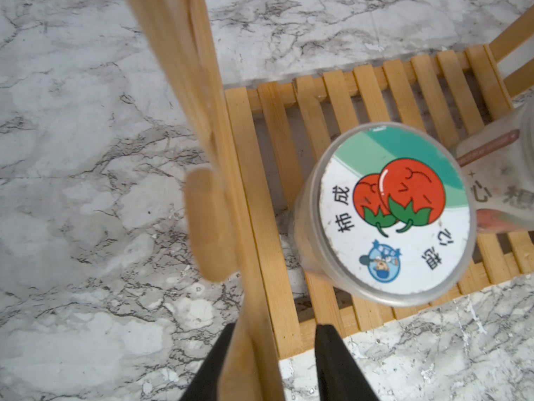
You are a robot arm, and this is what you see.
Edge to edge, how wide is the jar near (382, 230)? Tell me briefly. Roughly 7.8 cm.
